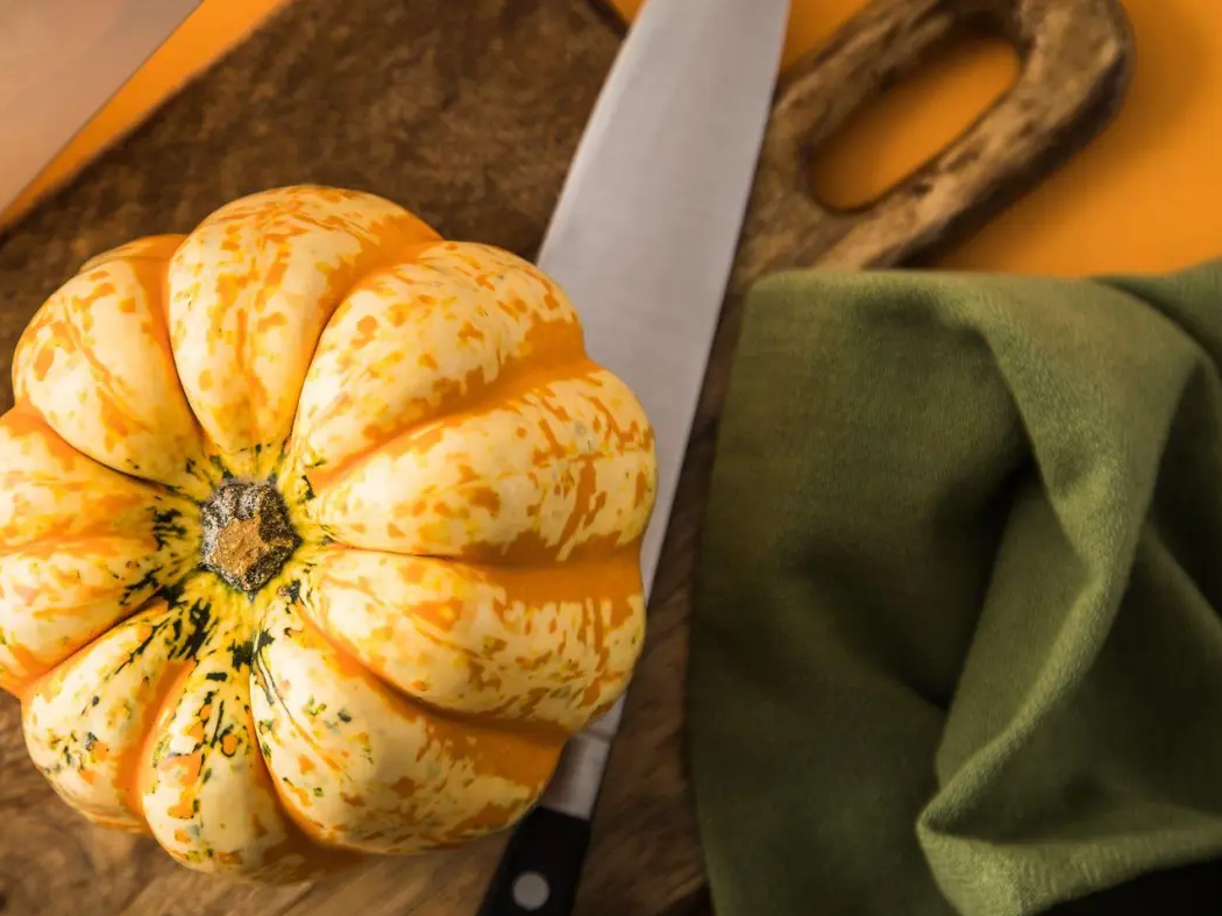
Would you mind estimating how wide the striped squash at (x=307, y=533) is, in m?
about 0.136 meters

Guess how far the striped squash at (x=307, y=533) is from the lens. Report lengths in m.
about 0.279 meters

